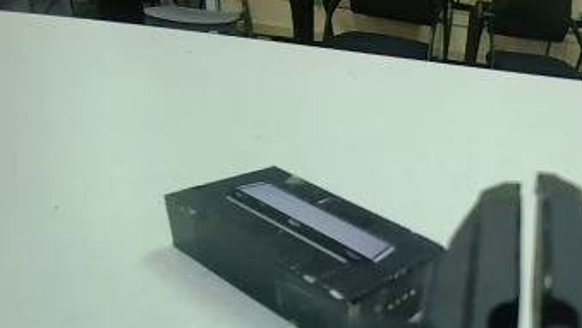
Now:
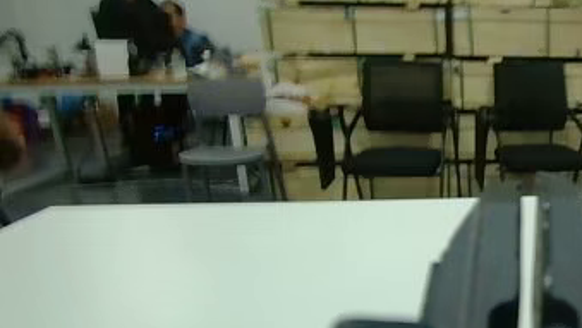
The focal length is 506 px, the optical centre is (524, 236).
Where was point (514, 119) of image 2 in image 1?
[511, 23]
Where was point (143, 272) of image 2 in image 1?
[52, 75]
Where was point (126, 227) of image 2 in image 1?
[47, 35]
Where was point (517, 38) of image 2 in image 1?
out of view
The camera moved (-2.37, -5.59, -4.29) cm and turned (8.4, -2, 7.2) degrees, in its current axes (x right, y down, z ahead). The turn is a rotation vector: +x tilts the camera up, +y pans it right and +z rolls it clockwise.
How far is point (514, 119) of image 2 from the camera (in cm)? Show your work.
Same point in image 1: (511, 23)
Lens distortion: small
With the camera's turn undone = (511, 23) rotated by (-8.4, 2, -7.2) degrees = (508, 108)
Parallax in y = 108 - 119 = -11 px
Pixels from centre = 108 - 236 = -128 px
Depth = (focal length * move down - pixels from centre * move ahead) / parallax = (506 * (-5.59) - (-128) * (-4.29)) / (-11) = (-2828.54 - 549.12) / (-11) = -3377.66 / (-11) = 307.1 cm
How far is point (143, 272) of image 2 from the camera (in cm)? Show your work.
Same point in image 1: (52, 75)
Lens distortion: too large to triangulate
Depth by eye: about 48.1 cm
